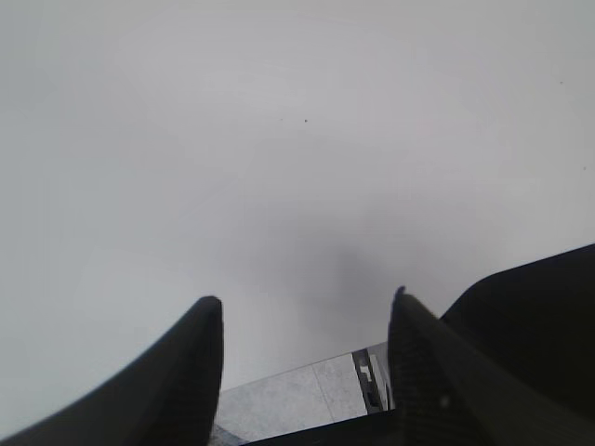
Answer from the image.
How far from the camera would you say point (18,403) is? -> Roughly 31.7 cm
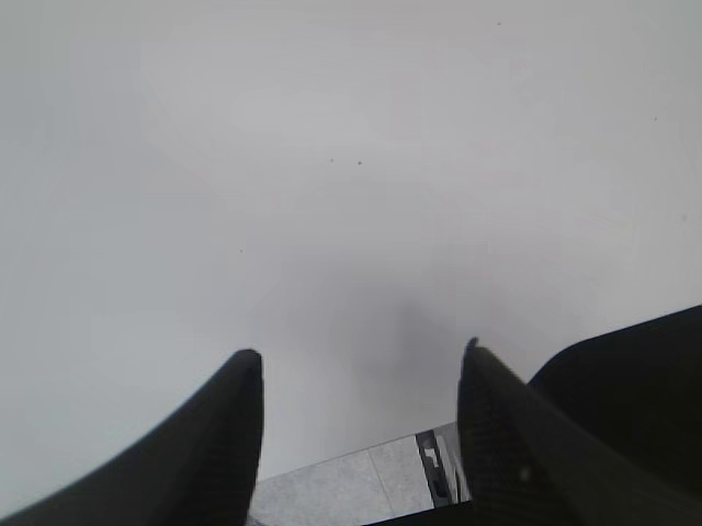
How far from the camera would you say point (139,504) is? -> Roughly 6.5 cm
